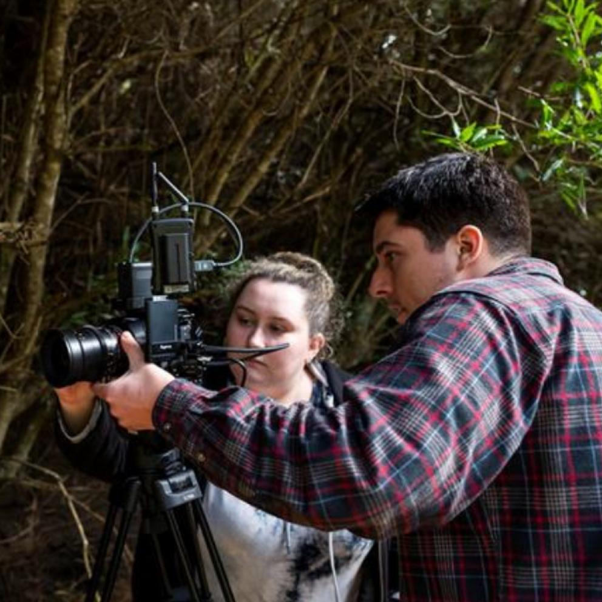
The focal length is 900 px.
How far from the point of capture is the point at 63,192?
3438 mm

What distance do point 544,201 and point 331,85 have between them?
1.13m

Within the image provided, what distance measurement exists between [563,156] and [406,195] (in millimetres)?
1059

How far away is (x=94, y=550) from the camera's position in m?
3.45

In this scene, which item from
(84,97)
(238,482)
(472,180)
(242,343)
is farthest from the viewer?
(84,97)

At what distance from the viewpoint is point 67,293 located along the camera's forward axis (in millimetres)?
2879

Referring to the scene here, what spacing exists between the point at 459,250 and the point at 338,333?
115 cm

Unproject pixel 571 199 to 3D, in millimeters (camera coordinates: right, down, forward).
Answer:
(688, -259, 2299)

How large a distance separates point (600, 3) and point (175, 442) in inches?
93.6

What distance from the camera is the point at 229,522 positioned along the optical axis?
73.8 inches

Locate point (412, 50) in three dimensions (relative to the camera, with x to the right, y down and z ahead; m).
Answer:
(0.40, -0.91, 3.29)

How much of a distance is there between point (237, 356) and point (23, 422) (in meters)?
1.53

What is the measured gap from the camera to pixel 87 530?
3508 millimetres

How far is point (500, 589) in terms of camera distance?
1209 millimetres

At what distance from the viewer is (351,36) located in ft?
9.69

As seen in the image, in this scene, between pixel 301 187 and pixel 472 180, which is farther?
pixel 301 187

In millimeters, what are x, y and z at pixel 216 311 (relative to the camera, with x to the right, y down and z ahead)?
(-289, 36, 3082)

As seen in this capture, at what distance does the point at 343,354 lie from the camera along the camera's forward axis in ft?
12.2

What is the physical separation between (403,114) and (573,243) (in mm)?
1032

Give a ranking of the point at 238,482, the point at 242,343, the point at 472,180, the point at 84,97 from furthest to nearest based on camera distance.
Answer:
the point at 84,97
the point at 242,343
the point at 472,180
the point at 238,482

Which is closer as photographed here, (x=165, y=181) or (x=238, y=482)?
(x=238, y=482)

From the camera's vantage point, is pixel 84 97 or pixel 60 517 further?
pixel 60 517

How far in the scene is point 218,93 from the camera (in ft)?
10.7
